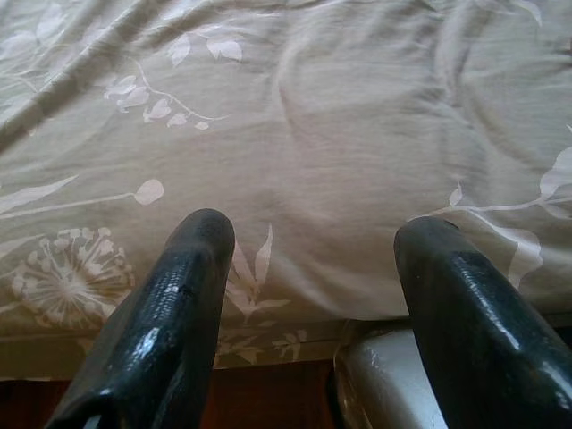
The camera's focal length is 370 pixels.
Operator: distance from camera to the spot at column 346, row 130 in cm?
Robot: 28.6
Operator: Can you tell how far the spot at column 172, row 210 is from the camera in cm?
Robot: 26.8
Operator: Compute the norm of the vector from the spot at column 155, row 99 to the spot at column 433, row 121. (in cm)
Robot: 23.1
